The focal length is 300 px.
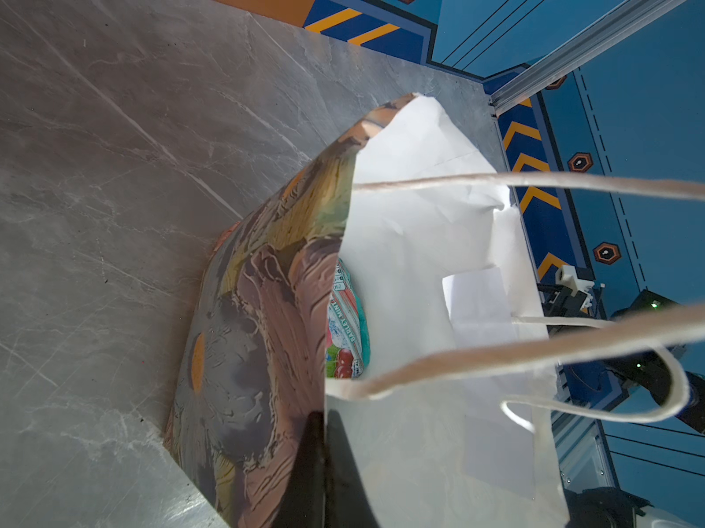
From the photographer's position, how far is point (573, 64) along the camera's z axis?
69.1 cm

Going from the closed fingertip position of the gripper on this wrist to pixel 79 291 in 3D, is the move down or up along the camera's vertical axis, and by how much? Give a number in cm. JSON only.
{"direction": "up", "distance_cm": 2.6}

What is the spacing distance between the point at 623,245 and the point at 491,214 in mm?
671

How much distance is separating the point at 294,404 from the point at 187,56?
1.360 feet

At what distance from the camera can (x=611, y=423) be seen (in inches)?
29.30

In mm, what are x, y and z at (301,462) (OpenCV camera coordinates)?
(-13, 45, 72)

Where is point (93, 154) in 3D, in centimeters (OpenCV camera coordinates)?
(-25.8, -10.2, 27.0)

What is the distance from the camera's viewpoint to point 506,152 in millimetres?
823

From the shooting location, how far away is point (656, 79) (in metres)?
0.616

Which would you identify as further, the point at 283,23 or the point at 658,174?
the point at 658,174

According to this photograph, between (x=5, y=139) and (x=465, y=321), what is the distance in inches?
16.45

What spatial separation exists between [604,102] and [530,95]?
0.151m

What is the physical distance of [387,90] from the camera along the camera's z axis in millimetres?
543

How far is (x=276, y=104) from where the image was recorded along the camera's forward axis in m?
0.403

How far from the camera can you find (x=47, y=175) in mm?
248

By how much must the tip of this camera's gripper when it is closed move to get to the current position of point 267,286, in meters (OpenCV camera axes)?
(-0.024, -0.041, 0.020)

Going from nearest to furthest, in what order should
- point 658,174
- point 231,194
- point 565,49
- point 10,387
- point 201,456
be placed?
1. point 201,456
2. point 10,387
3. point 231,194
4. point 658,174
5. point 565,49

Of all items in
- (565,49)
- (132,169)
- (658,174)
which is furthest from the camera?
(565,49)

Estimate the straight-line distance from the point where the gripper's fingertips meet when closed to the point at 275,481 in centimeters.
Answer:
2.5

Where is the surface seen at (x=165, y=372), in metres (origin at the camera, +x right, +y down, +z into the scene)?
(-0.185, 0.100, 0.278)

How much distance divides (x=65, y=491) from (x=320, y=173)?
0.327 m

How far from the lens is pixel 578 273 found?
22.93 inches

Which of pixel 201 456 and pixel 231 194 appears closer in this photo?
pixel 201 456

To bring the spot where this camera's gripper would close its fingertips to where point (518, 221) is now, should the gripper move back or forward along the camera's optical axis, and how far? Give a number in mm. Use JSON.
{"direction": "forward", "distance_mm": 122}

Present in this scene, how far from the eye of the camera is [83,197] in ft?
0.856

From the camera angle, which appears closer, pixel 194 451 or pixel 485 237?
pixel 194 451

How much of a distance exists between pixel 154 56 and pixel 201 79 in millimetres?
52
